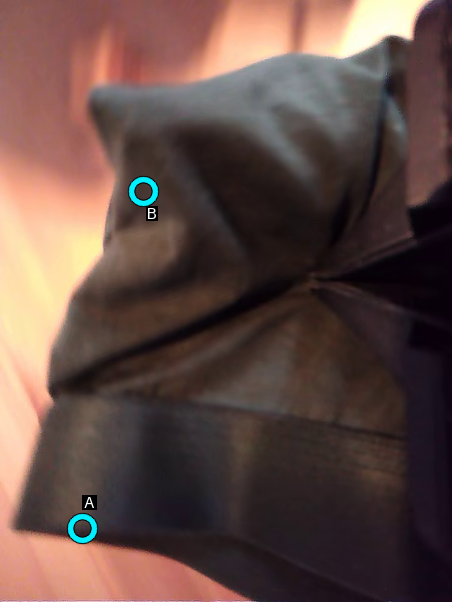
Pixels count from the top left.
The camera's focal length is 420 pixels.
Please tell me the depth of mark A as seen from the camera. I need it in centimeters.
17.8 centimetres.

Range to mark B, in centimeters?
16.1 centimetres.

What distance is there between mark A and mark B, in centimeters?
14.0 centimetres.

